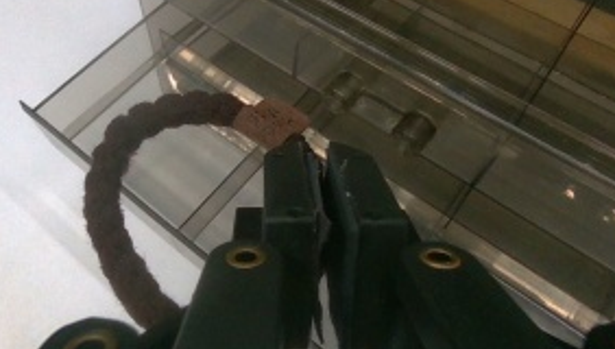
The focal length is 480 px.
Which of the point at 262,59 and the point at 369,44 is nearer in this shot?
the point at 369,44

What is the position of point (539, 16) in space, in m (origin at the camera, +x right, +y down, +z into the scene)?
(0.105, -0.072, 0.221)

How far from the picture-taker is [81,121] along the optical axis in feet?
0.624

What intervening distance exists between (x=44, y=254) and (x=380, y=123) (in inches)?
6.27

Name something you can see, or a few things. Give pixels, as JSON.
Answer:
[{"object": "brown braided hair tie", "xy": [103, 214]}]

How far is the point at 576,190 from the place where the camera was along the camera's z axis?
0.133m

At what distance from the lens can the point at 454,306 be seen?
0.063 meters

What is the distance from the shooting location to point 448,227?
0.580 ft

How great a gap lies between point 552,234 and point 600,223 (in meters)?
0.016

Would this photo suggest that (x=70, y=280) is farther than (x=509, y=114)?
Yes

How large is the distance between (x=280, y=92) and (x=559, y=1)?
13.2 cm

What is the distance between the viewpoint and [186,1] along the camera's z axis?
0.178m

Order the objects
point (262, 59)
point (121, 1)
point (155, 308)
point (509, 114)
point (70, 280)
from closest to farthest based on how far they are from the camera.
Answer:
point (155, 308)
point (509, 114)
point (262, 59)
point (70, 280)
point (121, 1)

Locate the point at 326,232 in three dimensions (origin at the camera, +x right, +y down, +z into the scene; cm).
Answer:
(0.3, 1.1, 9.0)

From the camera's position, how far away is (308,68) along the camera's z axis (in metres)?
0.164

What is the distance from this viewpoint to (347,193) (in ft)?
0.282

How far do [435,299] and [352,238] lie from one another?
1.8 centimetres

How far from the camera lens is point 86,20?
10.88 inches
